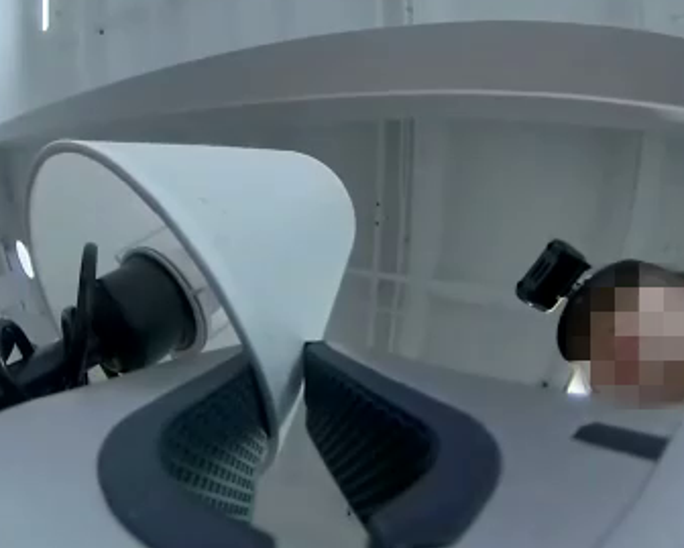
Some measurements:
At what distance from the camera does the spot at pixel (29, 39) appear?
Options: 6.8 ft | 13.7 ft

6.8 ft

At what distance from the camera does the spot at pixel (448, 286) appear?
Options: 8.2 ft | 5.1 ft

8.2 ft

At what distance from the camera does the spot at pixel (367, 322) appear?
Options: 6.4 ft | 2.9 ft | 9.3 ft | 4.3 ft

9.3 ft

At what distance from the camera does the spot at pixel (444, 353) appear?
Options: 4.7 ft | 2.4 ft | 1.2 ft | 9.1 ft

9.1 ft

